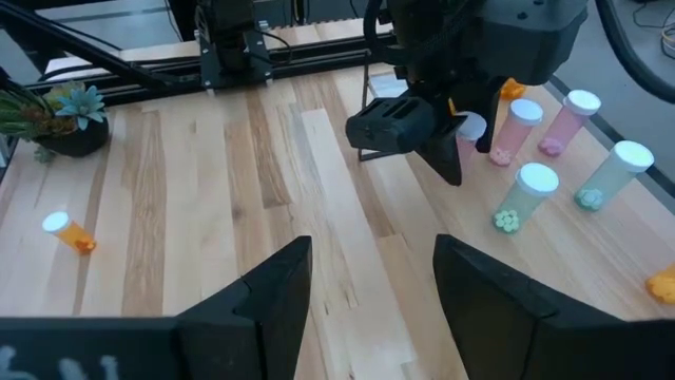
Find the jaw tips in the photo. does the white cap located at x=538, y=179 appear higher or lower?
higher

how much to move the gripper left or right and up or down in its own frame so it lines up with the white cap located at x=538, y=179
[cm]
right 12.7 centimetres; down 2.1 centimetres

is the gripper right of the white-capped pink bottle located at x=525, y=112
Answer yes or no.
no

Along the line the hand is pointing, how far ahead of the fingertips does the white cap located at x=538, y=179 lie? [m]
approx. 0.132 metres

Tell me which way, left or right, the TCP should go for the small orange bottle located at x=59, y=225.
left

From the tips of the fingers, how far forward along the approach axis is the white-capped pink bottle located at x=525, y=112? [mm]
approx. 192 millimetres

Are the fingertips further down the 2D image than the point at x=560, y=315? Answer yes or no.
no

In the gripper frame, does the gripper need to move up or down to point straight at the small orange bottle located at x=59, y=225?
down

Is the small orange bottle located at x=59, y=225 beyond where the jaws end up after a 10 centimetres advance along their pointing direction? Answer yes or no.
yes

